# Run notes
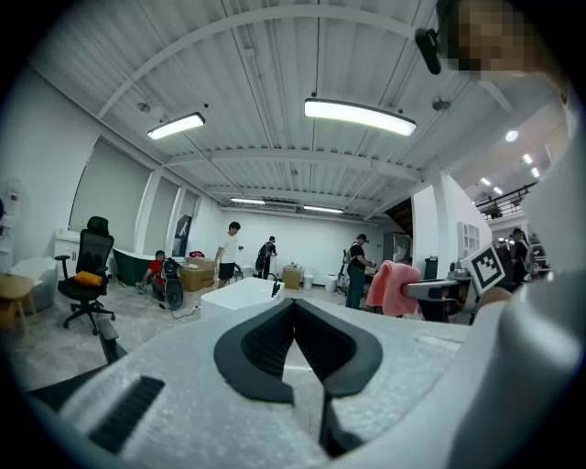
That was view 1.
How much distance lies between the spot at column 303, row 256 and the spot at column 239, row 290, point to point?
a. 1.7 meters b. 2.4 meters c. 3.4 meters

c

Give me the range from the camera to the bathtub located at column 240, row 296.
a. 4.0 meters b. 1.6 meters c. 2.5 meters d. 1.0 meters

b

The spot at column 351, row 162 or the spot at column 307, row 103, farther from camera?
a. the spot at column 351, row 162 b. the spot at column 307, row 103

a

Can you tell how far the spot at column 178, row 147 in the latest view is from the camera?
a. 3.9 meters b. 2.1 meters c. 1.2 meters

b

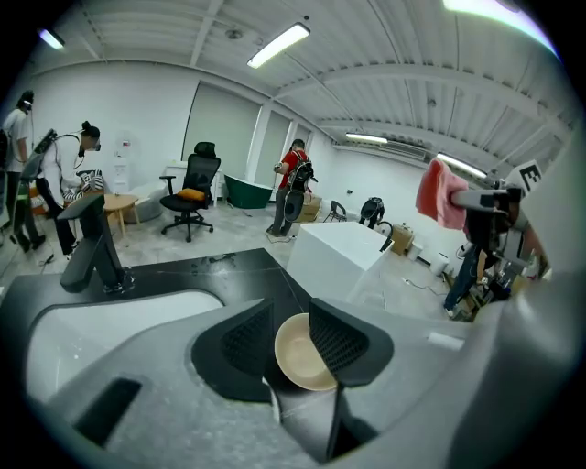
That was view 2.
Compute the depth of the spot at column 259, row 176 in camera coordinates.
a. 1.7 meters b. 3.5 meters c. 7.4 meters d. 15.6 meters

b

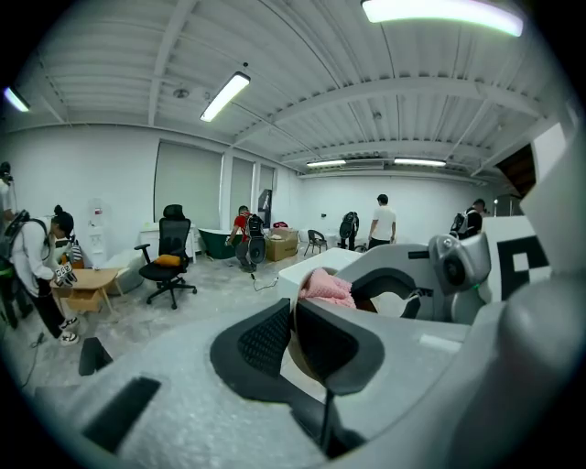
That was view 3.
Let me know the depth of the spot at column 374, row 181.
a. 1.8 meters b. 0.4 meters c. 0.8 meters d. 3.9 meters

d

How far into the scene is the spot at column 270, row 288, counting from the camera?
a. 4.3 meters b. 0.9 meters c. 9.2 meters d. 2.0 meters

d

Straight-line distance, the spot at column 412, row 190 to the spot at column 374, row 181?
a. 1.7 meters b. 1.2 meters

b

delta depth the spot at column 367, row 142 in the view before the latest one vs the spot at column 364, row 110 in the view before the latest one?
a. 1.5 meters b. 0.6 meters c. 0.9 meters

a

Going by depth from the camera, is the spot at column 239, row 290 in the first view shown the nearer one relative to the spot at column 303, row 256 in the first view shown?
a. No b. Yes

b

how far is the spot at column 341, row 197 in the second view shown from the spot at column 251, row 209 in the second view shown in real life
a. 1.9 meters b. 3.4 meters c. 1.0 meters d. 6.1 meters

b

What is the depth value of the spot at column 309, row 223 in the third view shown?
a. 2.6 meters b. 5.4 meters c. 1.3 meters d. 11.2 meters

b

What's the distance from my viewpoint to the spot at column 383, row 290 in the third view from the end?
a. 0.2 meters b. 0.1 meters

a

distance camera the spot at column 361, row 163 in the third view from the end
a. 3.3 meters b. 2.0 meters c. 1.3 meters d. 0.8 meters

b

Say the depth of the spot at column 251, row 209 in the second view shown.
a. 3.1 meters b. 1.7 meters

a

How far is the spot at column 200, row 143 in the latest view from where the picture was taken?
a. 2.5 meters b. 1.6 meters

a

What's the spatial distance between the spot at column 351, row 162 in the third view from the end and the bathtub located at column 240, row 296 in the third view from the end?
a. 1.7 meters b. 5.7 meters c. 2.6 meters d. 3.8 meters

c

